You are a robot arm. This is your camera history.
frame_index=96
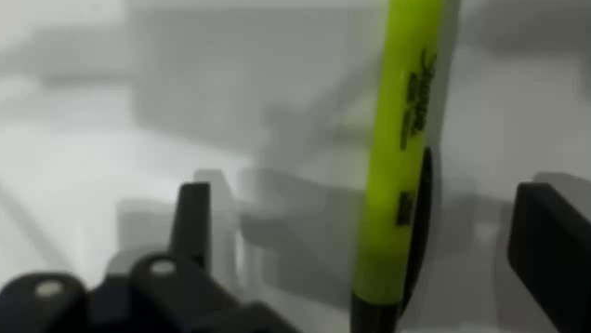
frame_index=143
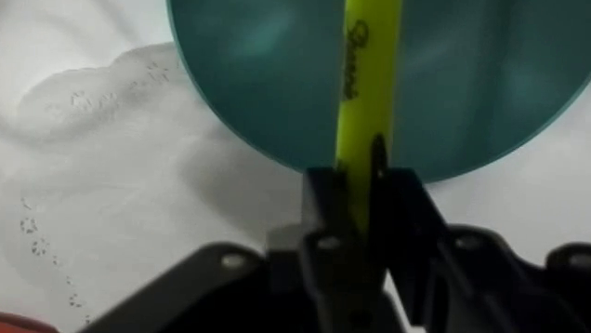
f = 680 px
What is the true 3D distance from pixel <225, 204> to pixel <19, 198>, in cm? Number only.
12.0
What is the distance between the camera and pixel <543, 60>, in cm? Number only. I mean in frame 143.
30.4
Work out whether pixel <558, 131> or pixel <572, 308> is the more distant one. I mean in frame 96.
pixel <558, 131>
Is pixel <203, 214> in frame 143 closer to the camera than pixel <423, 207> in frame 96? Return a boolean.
false
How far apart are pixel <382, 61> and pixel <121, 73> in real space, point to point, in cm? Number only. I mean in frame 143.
22.2
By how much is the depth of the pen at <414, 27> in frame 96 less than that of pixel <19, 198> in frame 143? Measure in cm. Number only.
23.8
